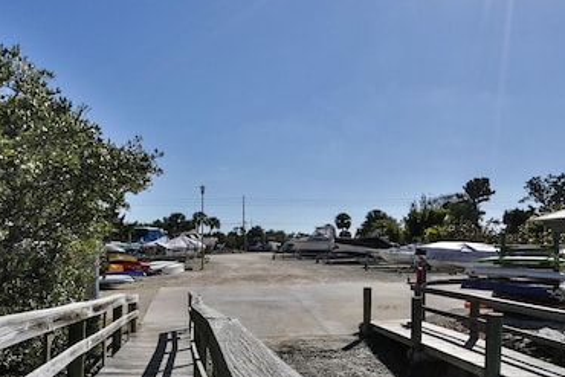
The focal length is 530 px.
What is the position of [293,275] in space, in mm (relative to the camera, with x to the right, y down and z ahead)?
(515, 3899, 23152)

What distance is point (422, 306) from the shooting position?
843 centimetres

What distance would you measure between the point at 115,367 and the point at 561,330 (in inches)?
327

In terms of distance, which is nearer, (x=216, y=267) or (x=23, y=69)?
(x=23, y=69)

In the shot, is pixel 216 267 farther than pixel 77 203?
Yes

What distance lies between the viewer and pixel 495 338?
5.89m

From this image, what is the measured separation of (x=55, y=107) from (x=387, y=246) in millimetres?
32823

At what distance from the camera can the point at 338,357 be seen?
9140mm

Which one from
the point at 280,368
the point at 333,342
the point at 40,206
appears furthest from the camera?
the point at 333,342

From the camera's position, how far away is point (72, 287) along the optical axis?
276 inches

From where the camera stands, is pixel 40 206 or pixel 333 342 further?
pixel 333 342

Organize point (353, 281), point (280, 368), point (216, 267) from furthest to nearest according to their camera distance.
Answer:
point (216, 267)
point (353, 281)
point (280, 368)

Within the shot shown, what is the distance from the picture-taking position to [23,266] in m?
5.50

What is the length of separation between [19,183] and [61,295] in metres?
1.71

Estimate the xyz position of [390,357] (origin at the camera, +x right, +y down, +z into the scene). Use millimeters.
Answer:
(1916, 3022, 9118)

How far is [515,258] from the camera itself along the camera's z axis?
46.6 feet

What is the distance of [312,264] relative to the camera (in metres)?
31.4

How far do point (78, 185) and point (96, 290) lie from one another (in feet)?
10.6

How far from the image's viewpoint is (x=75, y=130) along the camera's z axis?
6.67 metres

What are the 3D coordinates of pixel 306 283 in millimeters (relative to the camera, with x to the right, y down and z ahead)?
(909, 3643, 19874)

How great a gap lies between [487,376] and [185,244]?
3526 centimetres

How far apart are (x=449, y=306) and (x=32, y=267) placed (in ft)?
37.4

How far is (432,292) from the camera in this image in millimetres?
9279
